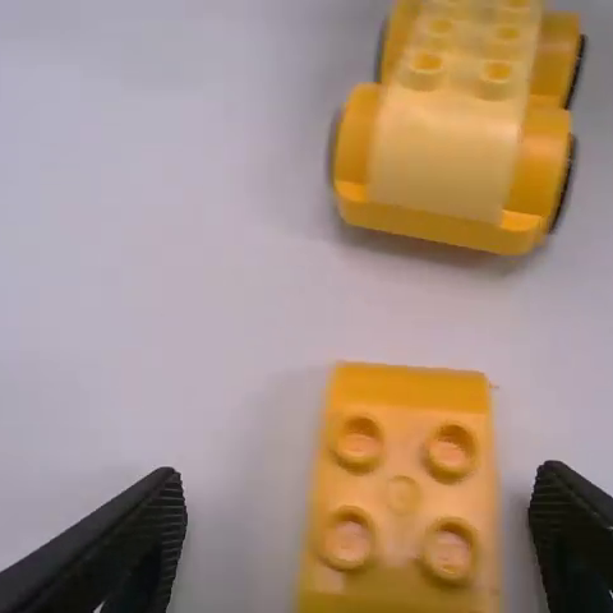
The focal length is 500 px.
Q1. Camera-to-studded yellow block at (401, 539) range? A rough figure will do. Say it as you would aloud.
A1. eighty-two millimetres

Q2. For alignment with the studded yellow block at (401, 539), what lateral step should the arm take? A rough figure will do. Say it as you would aloud.
A2. right by seven millimetres

